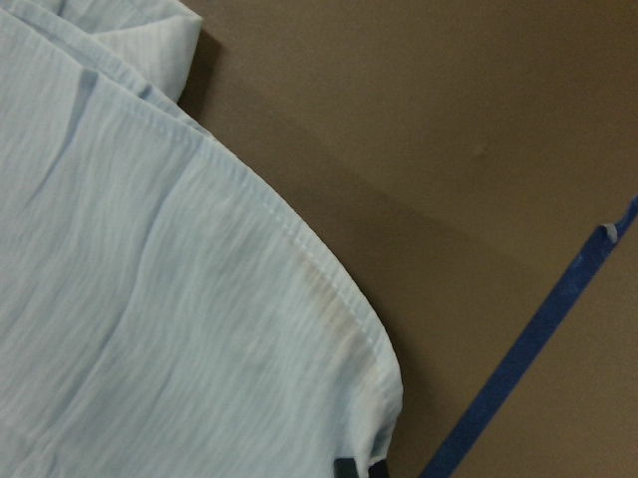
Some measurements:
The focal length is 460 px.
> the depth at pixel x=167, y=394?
20 centimeters
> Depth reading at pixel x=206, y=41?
20 centimeters
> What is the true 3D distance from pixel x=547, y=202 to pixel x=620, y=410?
9 centimeters
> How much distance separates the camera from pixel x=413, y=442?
19 centimeters
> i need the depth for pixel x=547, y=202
18 centimeters
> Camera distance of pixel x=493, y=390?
19 centimeters
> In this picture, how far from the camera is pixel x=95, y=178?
21 centimeters
